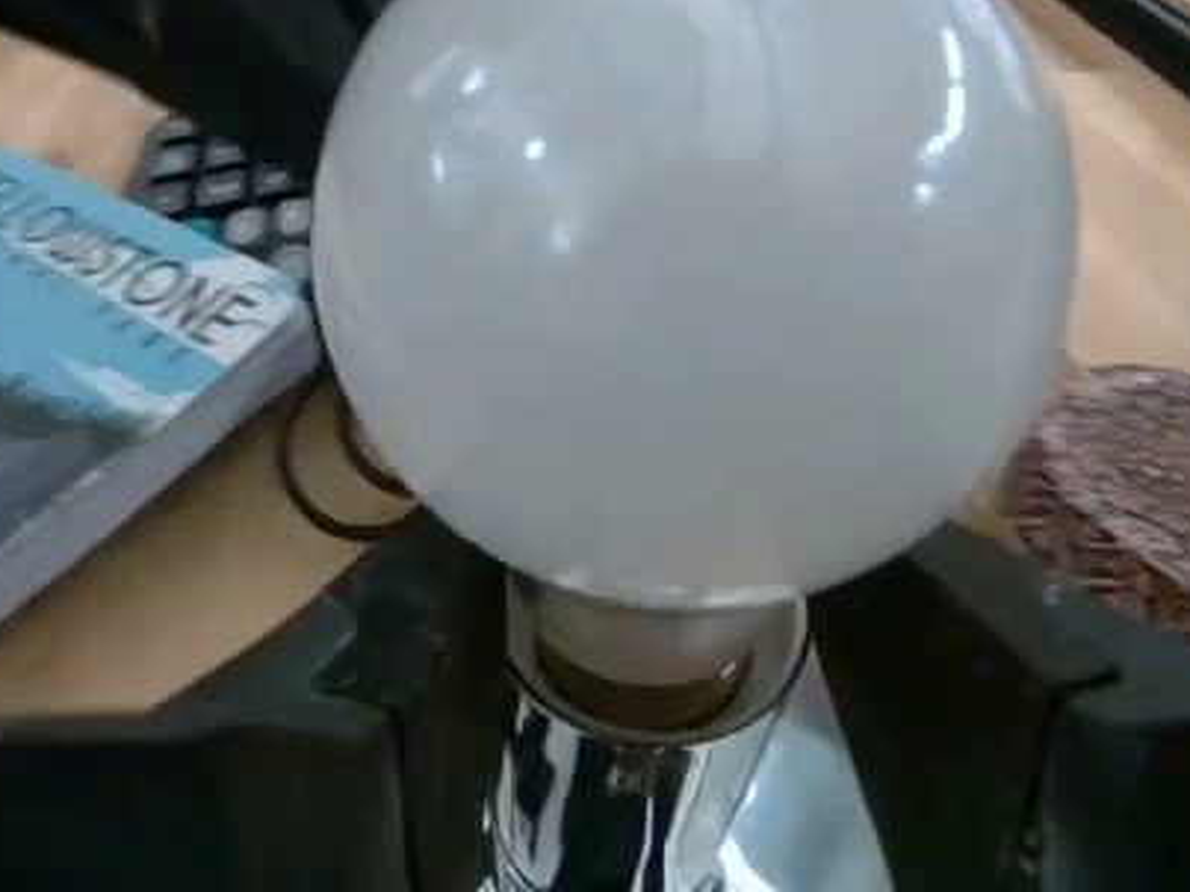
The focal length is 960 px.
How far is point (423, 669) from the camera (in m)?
0.065
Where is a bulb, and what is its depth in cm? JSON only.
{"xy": [698, 184], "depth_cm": 5.8}
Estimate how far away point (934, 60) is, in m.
0.060
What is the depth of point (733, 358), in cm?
5.9
